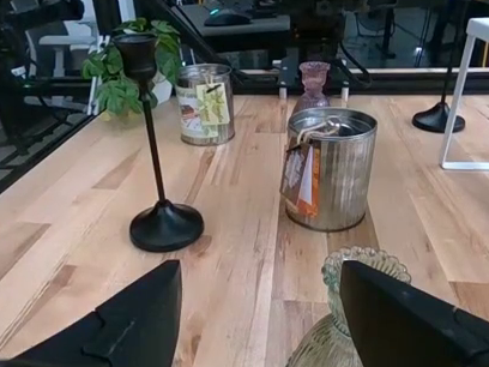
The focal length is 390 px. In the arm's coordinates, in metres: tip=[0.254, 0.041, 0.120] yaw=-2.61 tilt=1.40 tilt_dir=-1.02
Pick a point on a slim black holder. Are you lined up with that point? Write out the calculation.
Slim black holder: pixel (167, 227)
Spot straight below the gripper: below the image
Gap right in the image ≈ -0.076 m
Gap up in the image ≈ 0.204 m
Image right, in the arm's axes = (cos(yaw), sin(yaw)) = (cos(-2.61), sin(-2.61)) = (-0.862, -0.507)
Image up, in the arm's axes = (-sin(yaw), cos(yaw)) = (0.507, -0.862)
Move = gap right · image right + gap up · image up = -0.076 · (-0.862, -0.507) + 0.204 · (0.507, -0.862) = (0.169, -0.137) m
Target = tip + move = (0.254, 0.041) + (0.169, -0.137) = (0.423, -0.096) m
Distance to move = √(0.169² + (-0.137)²) = 0.218 m
Lined up (within 0.02 m)? 0.218 ≥ 0.02, so no
